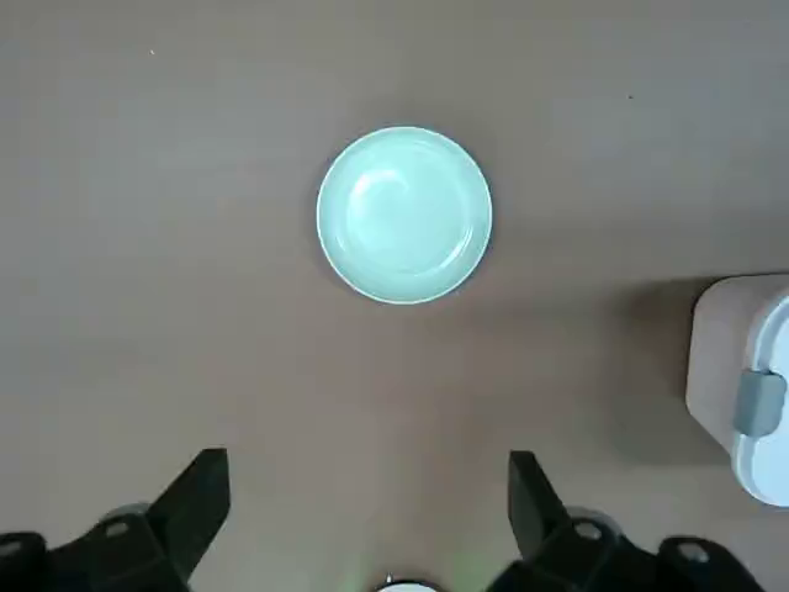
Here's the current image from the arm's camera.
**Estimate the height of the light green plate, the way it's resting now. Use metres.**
0.019

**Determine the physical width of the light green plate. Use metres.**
0.200

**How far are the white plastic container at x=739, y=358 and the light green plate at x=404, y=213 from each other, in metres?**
0.377

